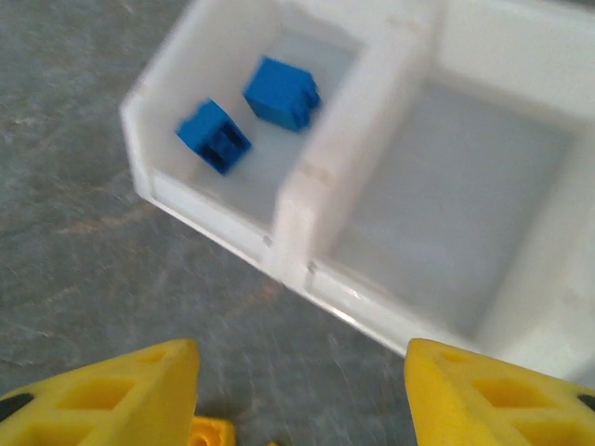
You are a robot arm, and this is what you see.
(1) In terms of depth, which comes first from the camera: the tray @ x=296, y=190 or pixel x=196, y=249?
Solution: tray @ x=296, y=190
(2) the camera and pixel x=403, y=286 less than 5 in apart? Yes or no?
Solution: no
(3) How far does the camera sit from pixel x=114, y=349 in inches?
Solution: 10.2
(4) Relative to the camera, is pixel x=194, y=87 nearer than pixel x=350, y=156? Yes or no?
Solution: no
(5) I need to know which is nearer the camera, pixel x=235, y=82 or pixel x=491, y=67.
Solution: pixel x=491, y=67
